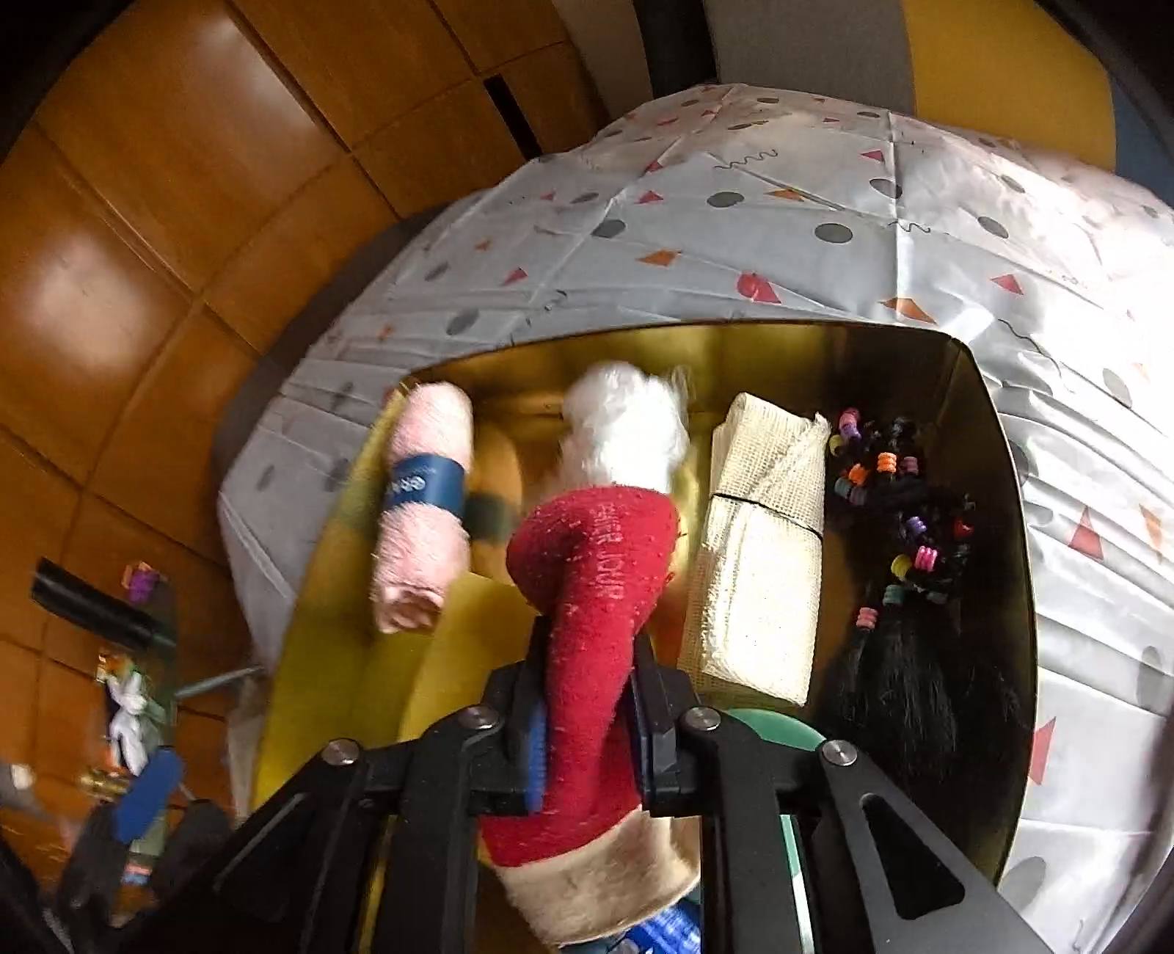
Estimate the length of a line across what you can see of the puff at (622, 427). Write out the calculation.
True span ≈ 4.3 cm
Opposite edges: (569, 425), (686, 430)
Apparent span = √((686 - 569)² + (430 - 425)²) = 117 px
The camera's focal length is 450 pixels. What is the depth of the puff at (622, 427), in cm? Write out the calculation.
Depth = focal length · true span / apparent span = 450 · 4.3 / 117 = 16.5 cm
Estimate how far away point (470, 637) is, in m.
0.157
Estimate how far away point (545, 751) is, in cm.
8.2
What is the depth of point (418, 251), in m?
0.475
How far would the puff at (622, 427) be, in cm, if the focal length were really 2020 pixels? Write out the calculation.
Depth = focal length · true span / apparent span = 2020 · 4.3 / 117 = 74.2 cm
